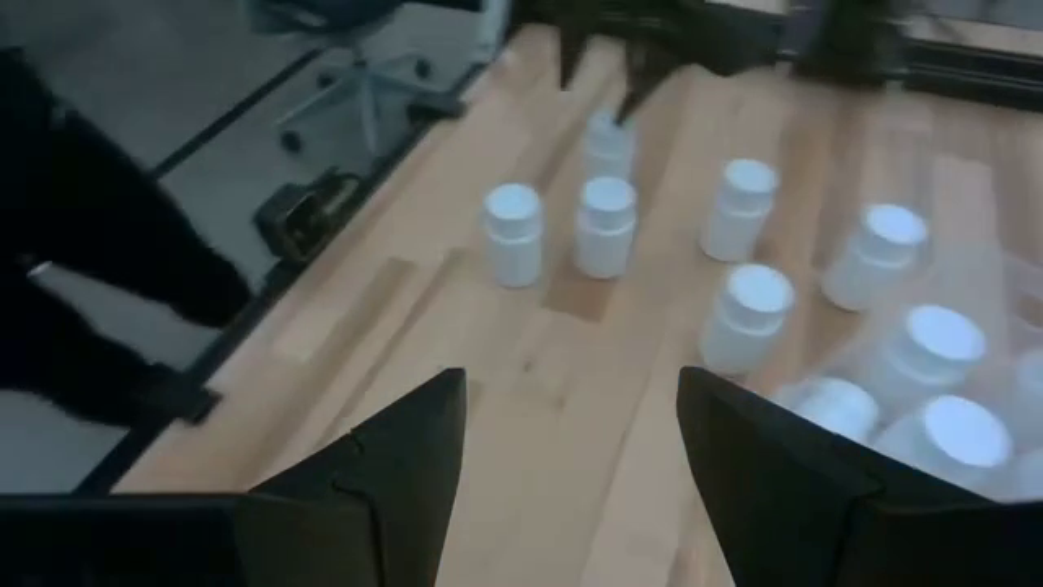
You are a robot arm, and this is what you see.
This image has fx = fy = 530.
### What's the actual width across the white cap at (x=512, y=211)?
1.5 inches

### Before I go further, how long is the bottle at (x=740, y=212)?
3.0 inches

### What's the bottle at (x=740, y=212)'s width?
1.4 inches

### From the camera, how far is the bottle at (x=740, y=212)?
14.7 inches

